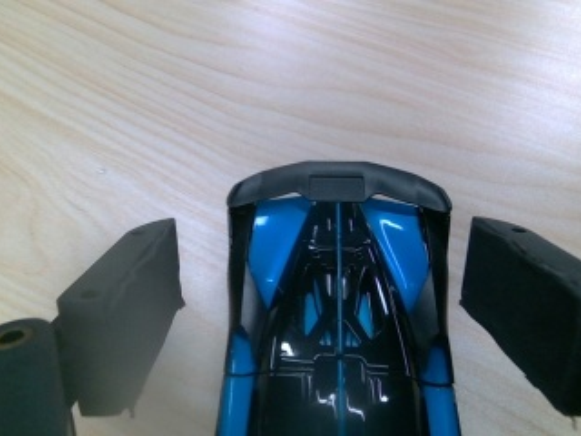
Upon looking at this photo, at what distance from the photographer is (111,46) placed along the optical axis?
20.8cm

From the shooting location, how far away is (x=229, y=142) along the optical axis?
0.175 metres

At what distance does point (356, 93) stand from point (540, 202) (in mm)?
91

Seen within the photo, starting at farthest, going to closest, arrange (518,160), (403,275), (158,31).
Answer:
(158,31), (518,160), (403,275)

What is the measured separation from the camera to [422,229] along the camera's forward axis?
0.103 metres

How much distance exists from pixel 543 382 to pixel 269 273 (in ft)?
0.202

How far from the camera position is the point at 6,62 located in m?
0.204

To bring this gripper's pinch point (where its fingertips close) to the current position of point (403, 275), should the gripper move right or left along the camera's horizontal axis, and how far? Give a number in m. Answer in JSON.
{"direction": "right", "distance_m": 0.020}

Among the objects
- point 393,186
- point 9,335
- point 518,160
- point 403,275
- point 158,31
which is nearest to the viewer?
point 9,335

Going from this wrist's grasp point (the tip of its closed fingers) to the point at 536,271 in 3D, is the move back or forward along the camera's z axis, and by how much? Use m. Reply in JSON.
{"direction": "back", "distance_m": 0.038}

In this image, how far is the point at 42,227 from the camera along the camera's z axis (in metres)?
0.158

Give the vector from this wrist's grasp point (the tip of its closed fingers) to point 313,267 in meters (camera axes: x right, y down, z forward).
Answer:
(-0.002, 0.005, -0.020)

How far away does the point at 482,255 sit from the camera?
0.090 m

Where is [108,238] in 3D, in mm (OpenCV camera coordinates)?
(-72, 8, 154)

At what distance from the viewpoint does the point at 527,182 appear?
0.528ft

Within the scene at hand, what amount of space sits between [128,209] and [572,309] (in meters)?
0.149

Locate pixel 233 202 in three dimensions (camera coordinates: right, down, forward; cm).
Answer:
(-1.7, -0.5, 11.9)

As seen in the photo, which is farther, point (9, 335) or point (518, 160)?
point (518, 160)

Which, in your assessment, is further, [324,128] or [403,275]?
[324,128]

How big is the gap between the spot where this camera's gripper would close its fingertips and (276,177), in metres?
0.024

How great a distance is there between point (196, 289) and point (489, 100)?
0.504ft

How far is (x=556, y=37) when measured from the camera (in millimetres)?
200

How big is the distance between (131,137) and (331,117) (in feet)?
0.300

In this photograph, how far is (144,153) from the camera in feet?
0.570

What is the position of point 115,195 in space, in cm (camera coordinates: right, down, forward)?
(-7.3, -1.0, 16.4)

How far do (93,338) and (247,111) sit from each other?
14.0 centimetres

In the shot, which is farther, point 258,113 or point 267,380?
point 258,113
